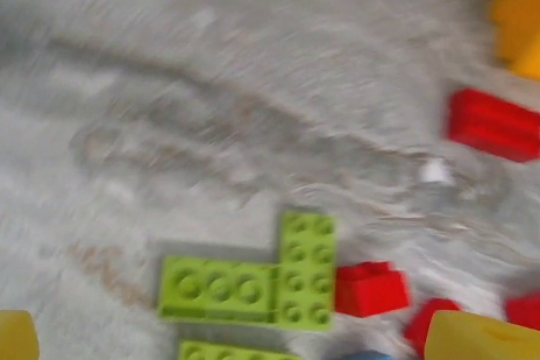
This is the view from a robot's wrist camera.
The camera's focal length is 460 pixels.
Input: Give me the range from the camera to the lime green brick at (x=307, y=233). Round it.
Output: 0.26 meters
